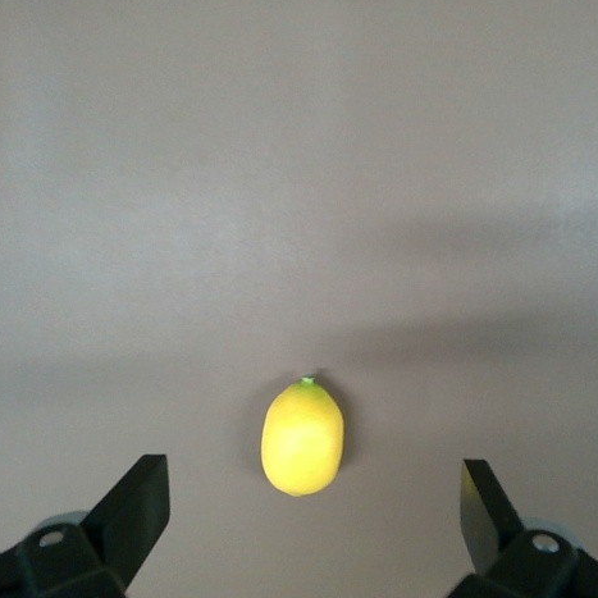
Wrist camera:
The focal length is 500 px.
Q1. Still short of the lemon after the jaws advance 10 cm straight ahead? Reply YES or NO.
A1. YES.

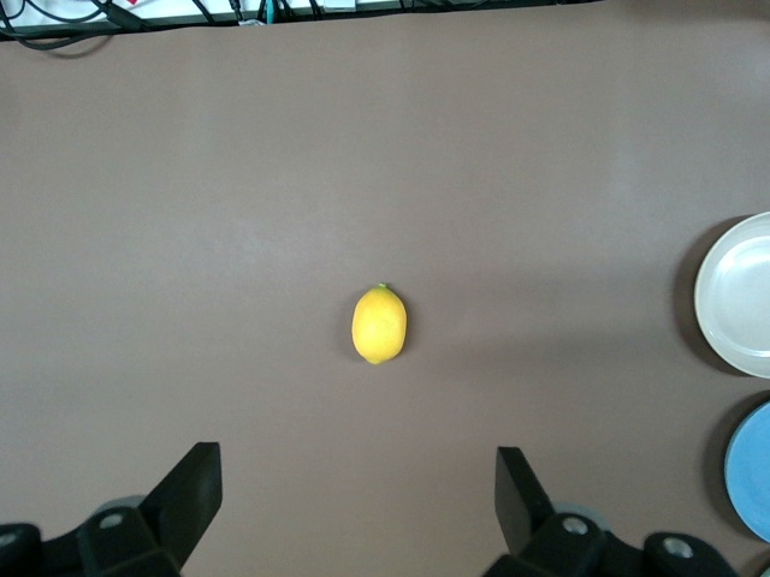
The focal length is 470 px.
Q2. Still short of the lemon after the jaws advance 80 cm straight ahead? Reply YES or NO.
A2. NO.

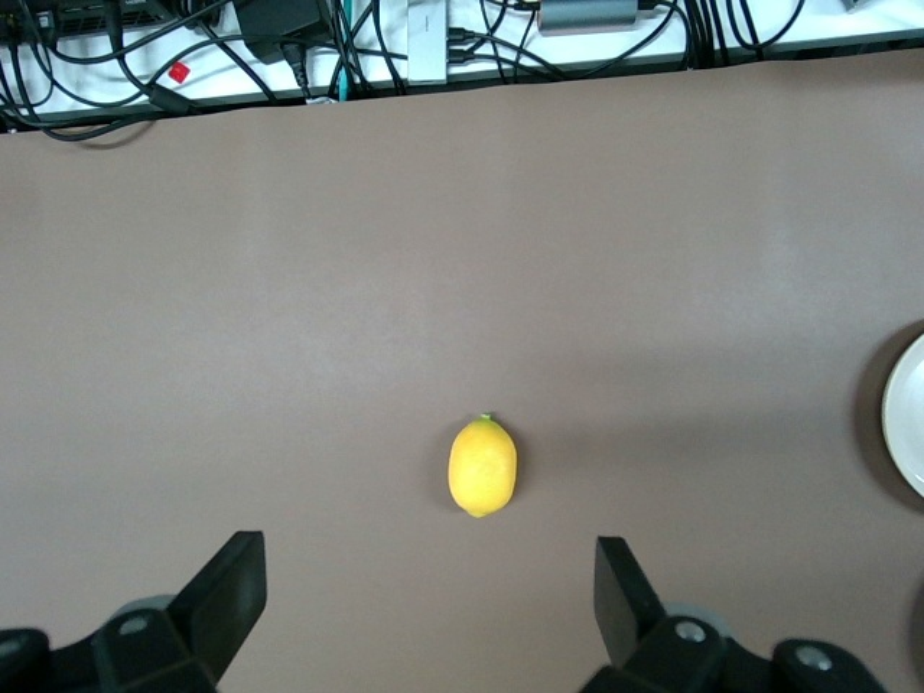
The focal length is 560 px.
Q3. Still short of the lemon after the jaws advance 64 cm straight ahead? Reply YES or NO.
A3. NO.

